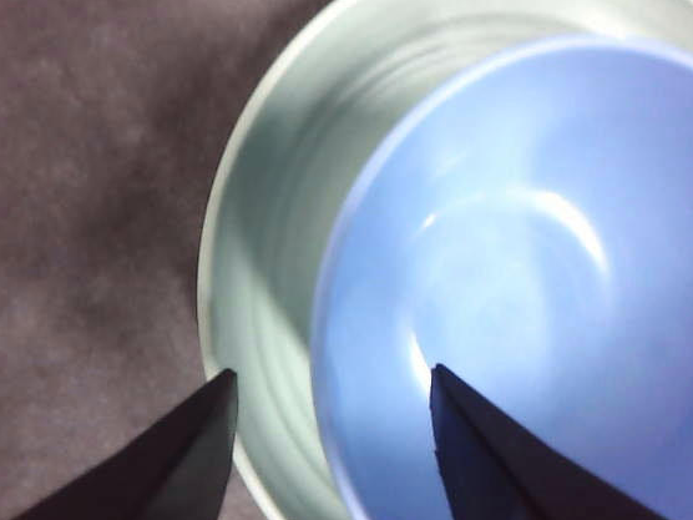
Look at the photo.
Which object has the greater depth, the blue bowl @ (527, 284) or the green plate @ (269, 258)?
=> The blue bowl
Which object has the greater depth, the point at (231, 216) or the point at (461, 475)?
=> The point at (231, 216)
Which object has the greater depth, the point at (535, 180) or the point at (211, 246)?
=> The point at (535, 180)
The point at (317, 448) is how far from the camera (millimetres)? No need to be exact.
=> 161 mm
The point at (49, 248) is how far from the camera (millimetres)? No need to be exact.
=> 156 mm
From where this photo was taken, how far away is the point at (573, 101) (millimetres)? No need to be exact.
=> 146 mm
Judging from the image, how far is the point at (211, 246) from the blue bowl @ (527, 284) (millimetres)? No need to be exact.
=> 101 mm
